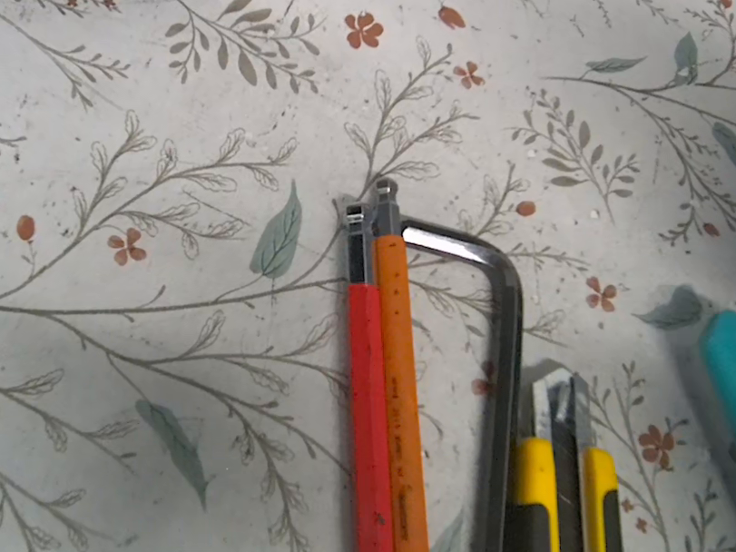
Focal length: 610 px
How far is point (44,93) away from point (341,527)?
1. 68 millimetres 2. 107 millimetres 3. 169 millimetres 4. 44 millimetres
3.
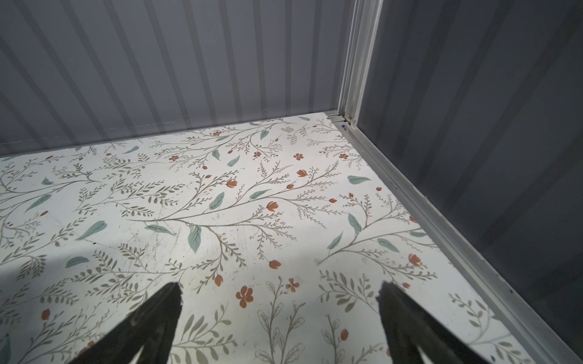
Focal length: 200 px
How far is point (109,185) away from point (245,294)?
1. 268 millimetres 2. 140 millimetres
1.
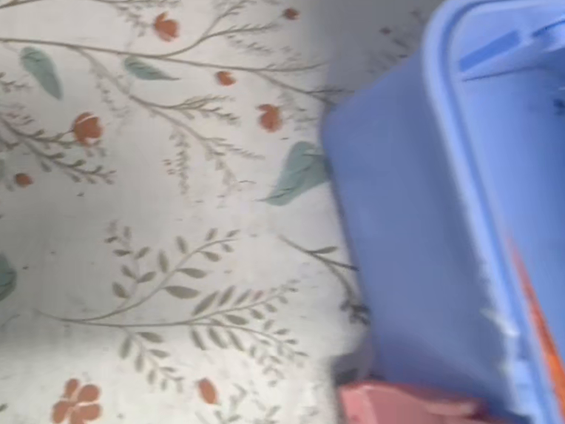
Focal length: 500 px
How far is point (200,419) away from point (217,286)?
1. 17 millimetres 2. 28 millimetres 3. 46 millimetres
3.
